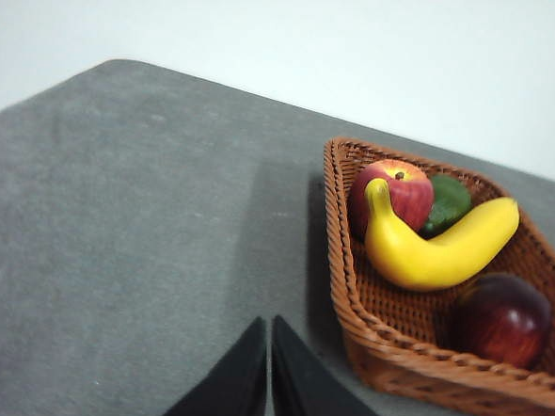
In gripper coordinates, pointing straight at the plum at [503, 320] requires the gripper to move down.
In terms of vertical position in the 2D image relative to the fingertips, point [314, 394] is further down.
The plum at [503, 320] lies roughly 19 cm from the fingertips.
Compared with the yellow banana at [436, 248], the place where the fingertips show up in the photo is lower.
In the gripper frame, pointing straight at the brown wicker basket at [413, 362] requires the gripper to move down.
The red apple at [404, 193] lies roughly 25 cm from the fingertips.
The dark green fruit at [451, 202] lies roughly 31 cm from the fingertips.
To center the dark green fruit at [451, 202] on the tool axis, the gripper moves 16 cm right and 4 cm down.
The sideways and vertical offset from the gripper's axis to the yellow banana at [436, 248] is 12 cm right and 6 cm down.
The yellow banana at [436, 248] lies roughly 23 cm from the fingertips.
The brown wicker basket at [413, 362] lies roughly 12 cm from the fingertips.
